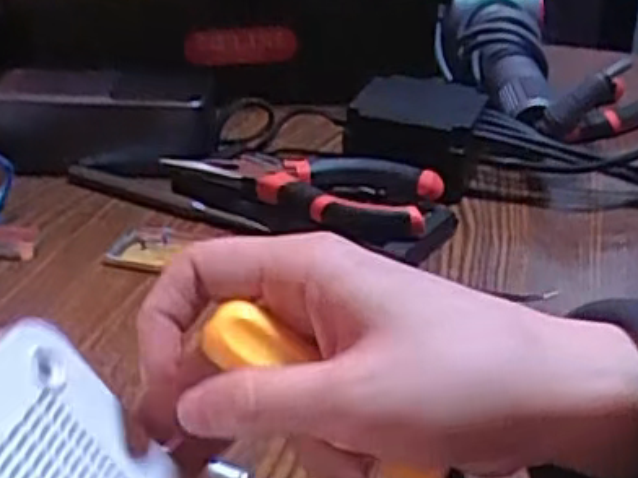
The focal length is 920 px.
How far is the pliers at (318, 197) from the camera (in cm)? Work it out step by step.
Edge pixels: (159, 160), (442, 196)
Physical size across the view ≈ 16.5 cm
Size in the image = √((442 − 159)² + (196 − 160)²) = 285 px
Depth = focal length × physical size / size in the image = 920 × 16.5 / 285 = 53.3 cm
